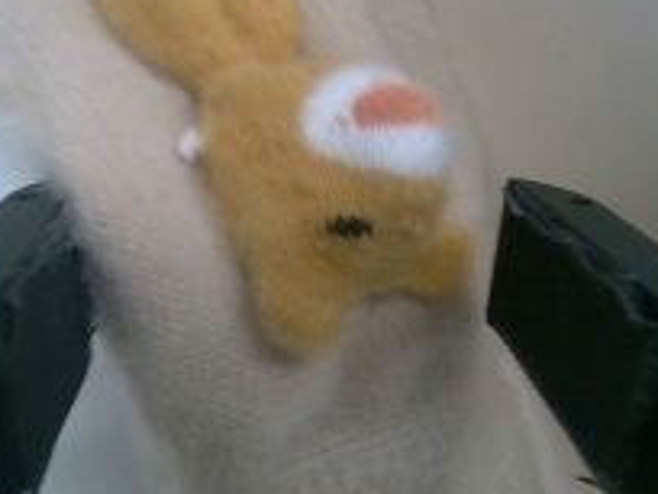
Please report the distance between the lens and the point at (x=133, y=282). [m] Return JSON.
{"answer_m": 0.091}
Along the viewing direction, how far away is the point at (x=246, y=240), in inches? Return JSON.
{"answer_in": 3.7}
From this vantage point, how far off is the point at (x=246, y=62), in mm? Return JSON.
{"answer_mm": 98}
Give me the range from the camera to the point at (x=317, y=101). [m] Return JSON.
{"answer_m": 0.096}
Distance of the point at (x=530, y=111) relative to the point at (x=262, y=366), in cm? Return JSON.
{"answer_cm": 10.8}
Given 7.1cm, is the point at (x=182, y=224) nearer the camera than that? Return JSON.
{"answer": false}
